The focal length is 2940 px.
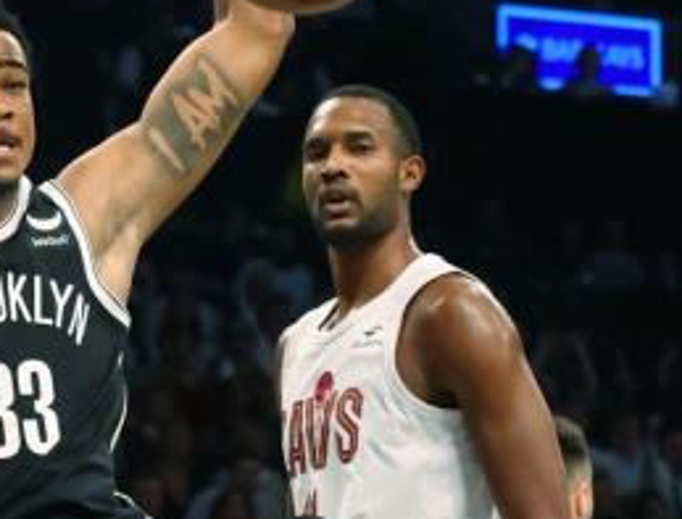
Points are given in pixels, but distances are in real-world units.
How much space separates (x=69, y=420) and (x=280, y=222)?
13138 mm

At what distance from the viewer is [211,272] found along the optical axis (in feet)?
57.5

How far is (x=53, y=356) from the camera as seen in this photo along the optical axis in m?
5.19

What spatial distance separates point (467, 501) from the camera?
6.16 metres

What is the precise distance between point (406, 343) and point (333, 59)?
13.3m

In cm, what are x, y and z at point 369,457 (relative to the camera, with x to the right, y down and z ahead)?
(6, 41, 618)

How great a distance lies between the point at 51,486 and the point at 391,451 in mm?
1212

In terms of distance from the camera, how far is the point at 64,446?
5.14 meters

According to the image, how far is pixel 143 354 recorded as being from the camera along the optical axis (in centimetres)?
1559

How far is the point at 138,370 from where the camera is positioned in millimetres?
15025

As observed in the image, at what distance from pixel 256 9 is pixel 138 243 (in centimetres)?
70

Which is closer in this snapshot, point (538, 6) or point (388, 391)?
point (388, 391)

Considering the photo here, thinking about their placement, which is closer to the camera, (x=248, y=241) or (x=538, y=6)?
(x=248, y=241)

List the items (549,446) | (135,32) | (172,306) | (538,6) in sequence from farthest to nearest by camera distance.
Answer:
(538,6), (135,32), (172,306), (549,446)

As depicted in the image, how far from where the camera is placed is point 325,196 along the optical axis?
636 cm

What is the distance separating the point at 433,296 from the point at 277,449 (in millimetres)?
8638

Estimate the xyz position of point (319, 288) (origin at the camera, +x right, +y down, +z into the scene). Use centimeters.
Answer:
(-13, 17, 1749)

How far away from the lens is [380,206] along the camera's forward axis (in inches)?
250

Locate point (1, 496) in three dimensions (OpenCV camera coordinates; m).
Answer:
(-0.59, 0.41, 5.08)

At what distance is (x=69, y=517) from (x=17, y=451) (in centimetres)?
15

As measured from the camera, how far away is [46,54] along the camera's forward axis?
59.9 feet

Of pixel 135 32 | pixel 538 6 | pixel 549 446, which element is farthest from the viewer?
pixel 538 6
